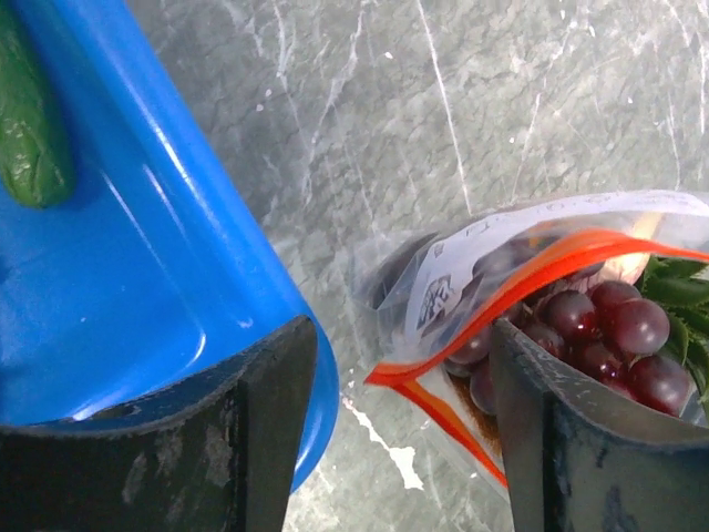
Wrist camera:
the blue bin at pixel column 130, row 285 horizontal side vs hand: left
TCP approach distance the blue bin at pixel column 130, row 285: 0.068 m
